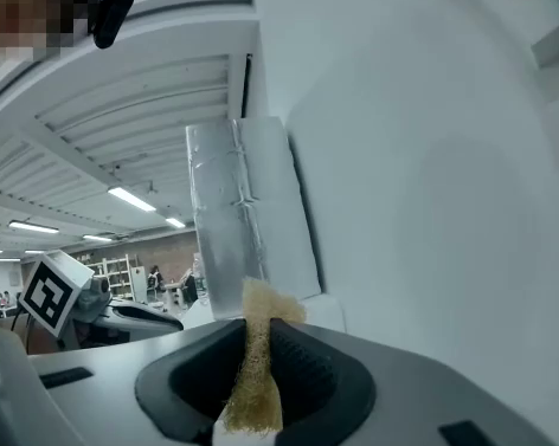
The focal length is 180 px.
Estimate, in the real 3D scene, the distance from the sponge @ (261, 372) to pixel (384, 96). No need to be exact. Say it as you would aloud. Forty-one centimetres.
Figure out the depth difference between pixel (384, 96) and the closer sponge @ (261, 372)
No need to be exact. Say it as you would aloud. Seventeen centimetres.
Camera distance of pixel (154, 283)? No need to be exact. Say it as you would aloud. Four hundred thirty-one centimetres.
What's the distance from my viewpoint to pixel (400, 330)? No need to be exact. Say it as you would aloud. Twenty-nine centimetres.
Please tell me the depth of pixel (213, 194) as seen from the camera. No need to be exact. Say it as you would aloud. Fifty-two centimetres.
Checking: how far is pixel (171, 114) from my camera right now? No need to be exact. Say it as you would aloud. One hundred thirty-seven centimetres.
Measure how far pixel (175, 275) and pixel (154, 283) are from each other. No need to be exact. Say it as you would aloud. Sixty-nine centimetres.
